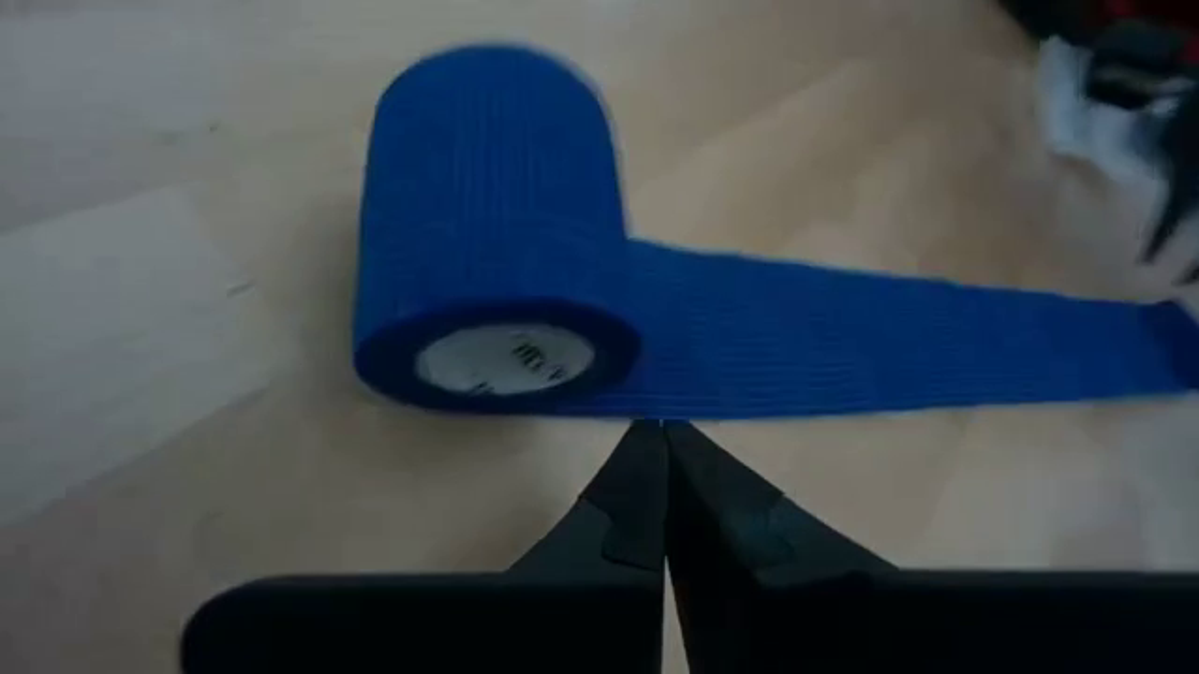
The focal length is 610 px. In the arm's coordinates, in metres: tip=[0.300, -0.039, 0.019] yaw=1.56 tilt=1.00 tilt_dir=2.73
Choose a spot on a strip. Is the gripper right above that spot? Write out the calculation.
Strip: pixel (660, 405)
Going straight down, the gripper lands at: (579, 490)
Error right in the image: about 0.022 m
Error up in the image: about 0.025 m
Image right, in the arm's axes = (cos(yaw), sin(yaw)) = (cos(1.56), sin(1.56)) = (0.011, 1.000)
Image up, in the arm's axes = (-sin(yaw), cos(yaw)) = (-1.000, 0.011)
Move = error right * image right + error up * image up = 0.022 * (0.011, 1.000) + 0.025 * (-1.000, 0.011) = (-0.025, 0.022) m
Target = tip + move = (0.300, -0.039) + (-0.025, 0.022) = (0.275, -0.017) m
Length of the move = sqrt((-0.025)^2 + 0.022^2) = 0.033 m
Lined up (within 0.02 m)? 0.033 >= 0.02, so no
